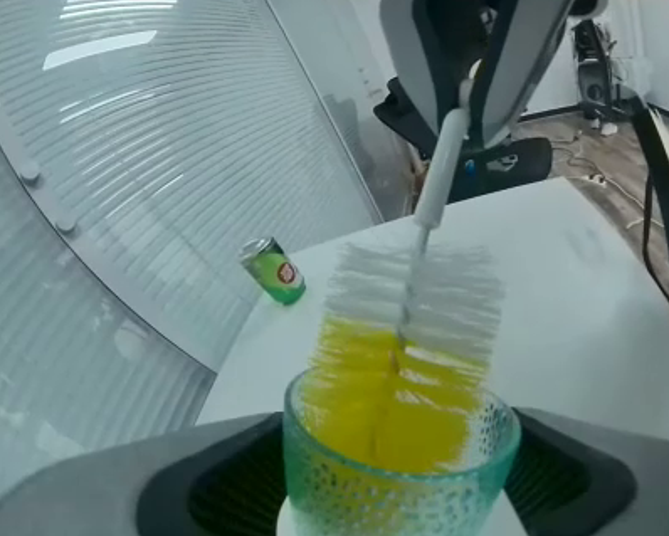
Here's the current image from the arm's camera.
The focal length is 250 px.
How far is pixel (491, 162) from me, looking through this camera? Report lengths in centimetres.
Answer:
119.1 cm
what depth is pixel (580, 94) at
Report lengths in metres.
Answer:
1.851 m
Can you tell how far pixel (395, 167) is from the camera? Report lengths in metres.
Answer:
2.131 m
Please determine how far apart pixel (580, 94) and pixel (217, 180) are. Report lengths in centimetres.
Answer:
391.4 cm
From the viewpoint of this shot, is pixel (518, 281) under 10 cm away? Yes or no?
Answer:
no
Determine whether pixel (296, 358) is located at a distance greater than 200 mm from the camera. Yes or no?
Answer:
yes
